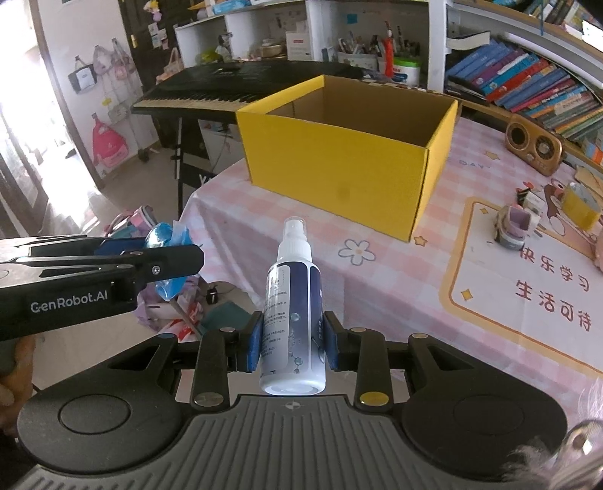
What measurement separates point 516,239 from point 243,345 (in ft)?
1.069

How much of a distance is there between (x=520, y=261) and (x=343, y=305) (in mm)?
231

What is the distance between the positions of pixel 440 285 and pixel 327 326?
0.196m

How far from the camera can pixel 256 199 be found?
1.246 ft

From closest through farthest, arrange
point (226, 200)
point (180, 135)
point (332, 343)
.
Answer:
point (332, 343), point (226, 200), point (180, 135)

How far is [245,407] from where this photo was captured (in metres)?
0.054

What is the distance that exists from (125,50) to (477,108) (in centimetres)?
249.8

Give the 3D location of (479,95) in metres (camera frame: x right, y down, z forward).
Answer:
(0.489, -0.400, 0.524)

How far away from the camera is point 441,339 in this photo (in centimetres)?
23.7

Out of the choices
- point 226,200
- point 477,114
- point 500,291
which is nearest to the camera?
point 500,291

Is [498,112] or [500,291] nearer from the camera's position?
[500,291]

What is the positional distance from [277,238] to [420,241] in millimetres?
166

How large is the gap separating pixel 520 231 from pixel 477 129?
404 millimetres

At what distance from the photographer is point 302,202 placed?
0.362 m

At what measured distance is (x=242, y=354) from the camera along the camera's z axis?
3.73 inches

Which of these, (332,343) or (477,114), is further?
(477,114)

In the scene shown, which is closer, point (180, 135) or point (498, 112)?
point (498, 112)

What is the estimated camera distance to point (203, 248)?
0.493 meters

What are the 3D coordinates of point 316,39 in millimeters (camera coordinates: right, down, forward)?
(84, -692, 731)

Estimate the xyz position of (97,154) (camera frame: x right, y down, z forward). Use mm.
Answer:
(-1641, -817, 1875)

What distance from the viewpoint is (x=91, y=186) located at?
2127 millimetres

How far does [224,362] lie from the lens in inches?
2.91

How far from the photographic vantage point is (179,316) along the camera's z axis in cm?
103.0
